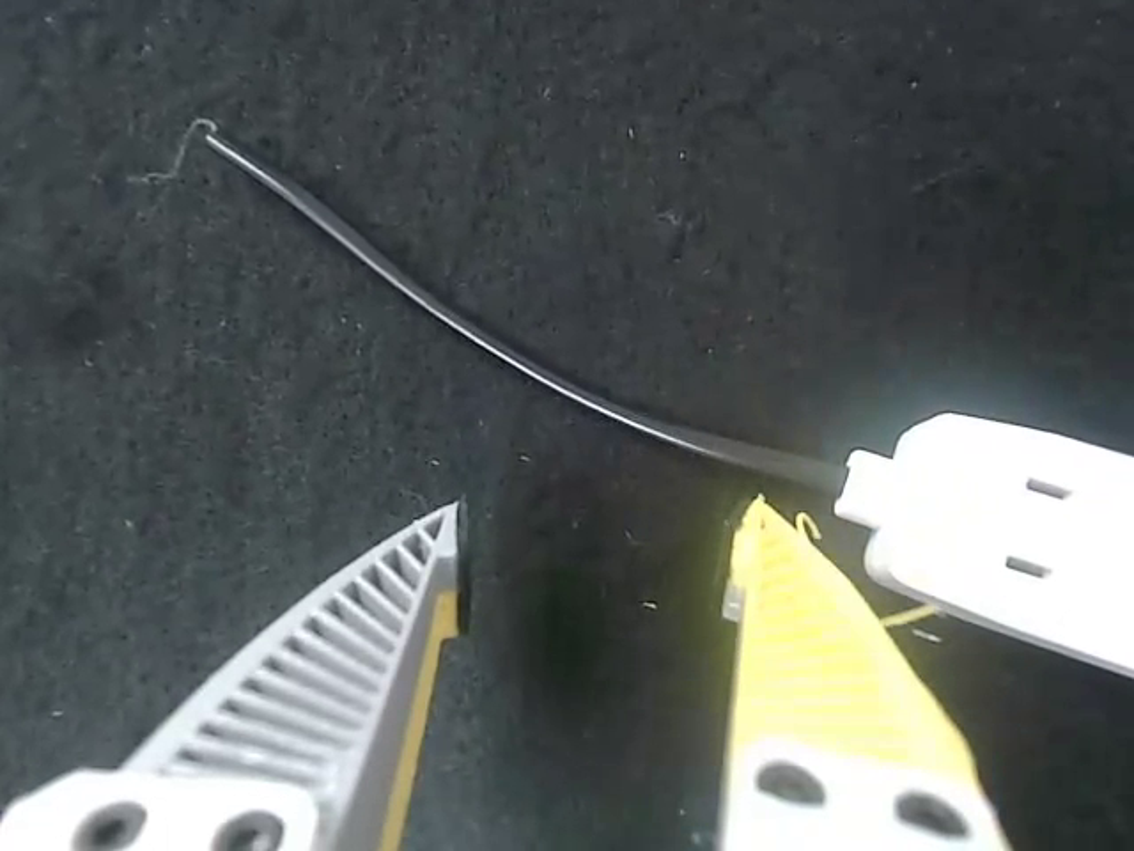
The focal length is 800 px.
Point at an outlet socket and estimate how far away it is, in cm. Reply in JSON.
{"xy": [1000, 532], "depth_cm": 11.5}
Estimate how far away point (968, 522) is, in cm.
11.6
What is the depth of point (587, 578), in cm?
13.6
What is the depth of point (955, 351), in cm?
13.8
